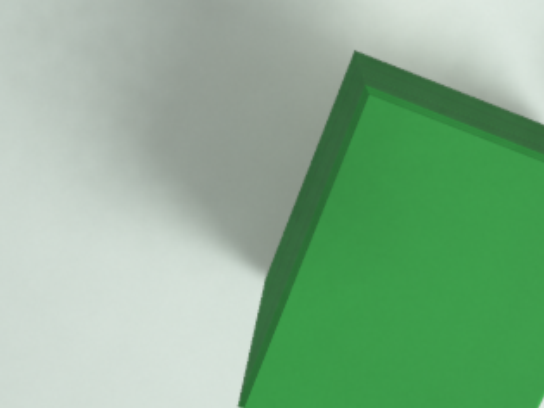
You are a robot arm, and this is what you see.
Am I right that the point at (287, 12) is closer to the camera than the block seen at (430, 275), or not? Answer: no
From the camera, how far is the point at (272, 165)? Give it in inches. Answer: Roughly 9.3 inches.
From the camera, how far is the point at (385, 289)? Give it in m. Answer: Roughly 0.164 meters.
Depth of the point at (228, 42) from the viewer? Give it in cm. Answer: It's about 22.9 centimeters away.
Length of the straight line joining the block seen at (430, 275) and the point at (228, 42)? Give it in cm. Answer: roughly 9.7 centimeters
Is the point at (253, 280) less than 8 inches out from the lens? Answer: no
